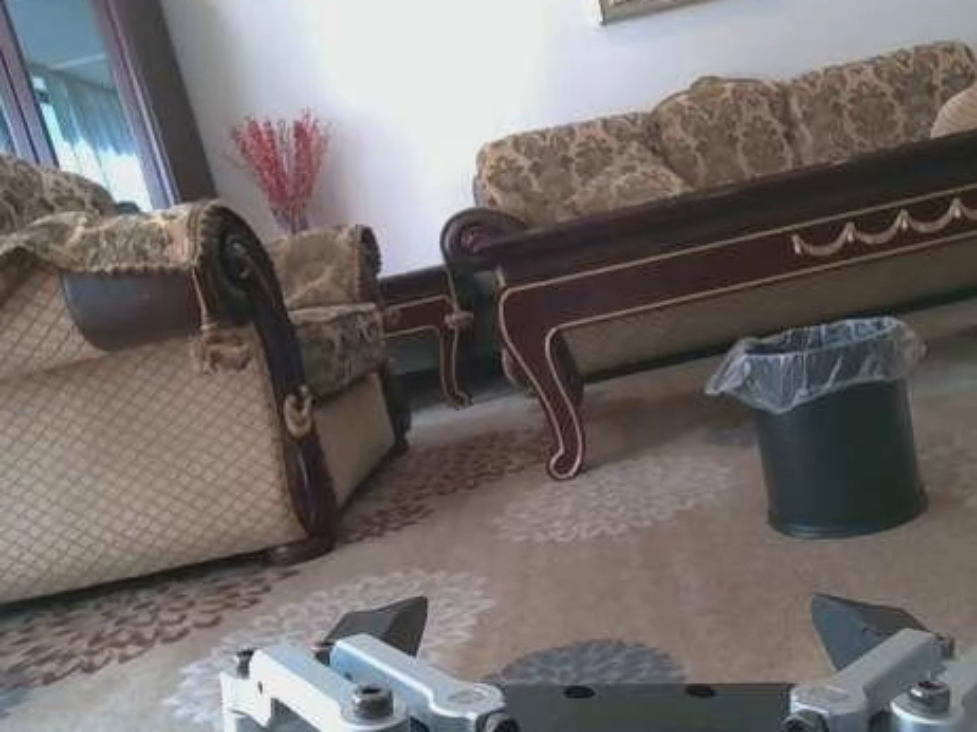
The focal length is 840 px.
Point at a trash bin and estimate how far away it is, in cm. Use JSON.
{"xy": [825, 388], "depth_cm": 108.7}
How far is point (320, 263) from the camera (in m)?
2.241
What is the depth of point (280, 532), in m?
1.532
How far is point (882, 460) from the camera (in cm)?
111.3
